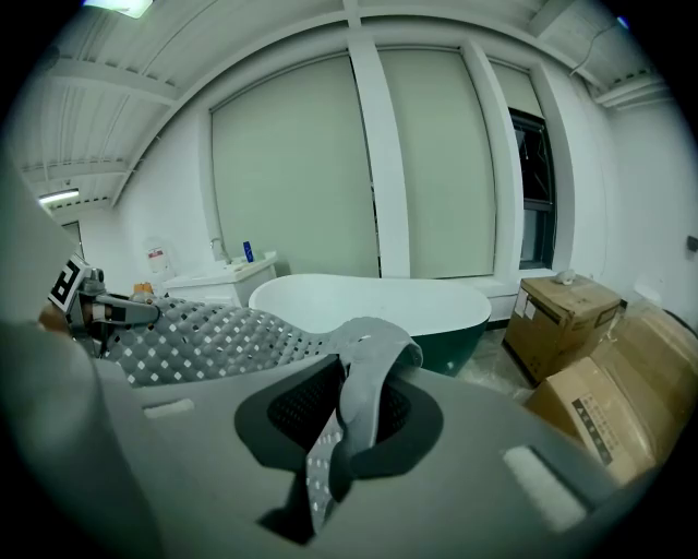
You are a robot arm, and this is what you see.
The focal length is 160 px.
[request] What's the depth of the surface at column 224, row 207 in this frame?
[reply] The surface at column 224, row 207 sits about 1.279 m away.
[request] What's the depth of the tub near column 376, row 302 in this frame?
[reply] The tub near column 376, row 302 sits about 1.085 m away.
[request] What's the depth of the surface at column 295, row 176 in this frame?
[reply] The surface at column 295, row 176 sits about 1.117 m away.
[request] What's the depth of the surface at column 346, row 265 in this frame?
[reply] The surface at column 346, row 265 sits about 1.298 m away.
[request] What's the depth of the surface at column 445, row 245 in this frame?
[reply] The surface at column 445, row 245 sits about 1.089 m away.
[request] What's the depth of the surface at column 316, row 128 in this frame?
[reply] The surface at column 316, row 128 sits about 0.970 m away.
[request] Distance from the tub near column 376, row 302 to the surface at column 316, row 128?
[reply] Somewhere around 1.356 m.
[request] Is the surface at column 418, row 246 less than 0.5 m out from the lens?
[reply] no
